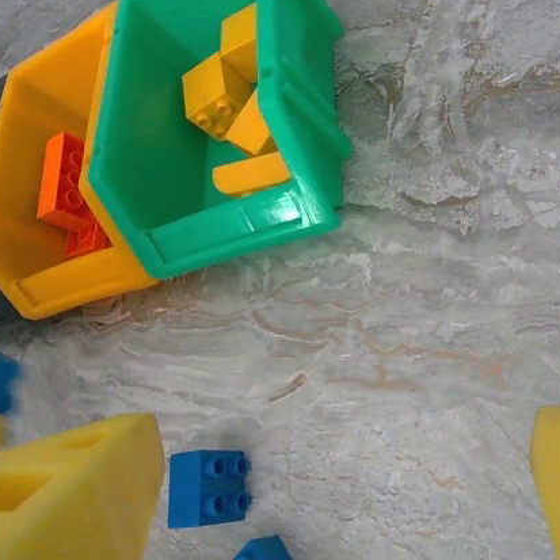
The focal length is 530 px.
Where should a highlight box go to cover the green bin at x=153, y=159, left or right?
Left

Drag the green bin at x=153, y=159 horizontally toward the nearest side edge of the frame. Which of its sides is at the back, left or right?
Right

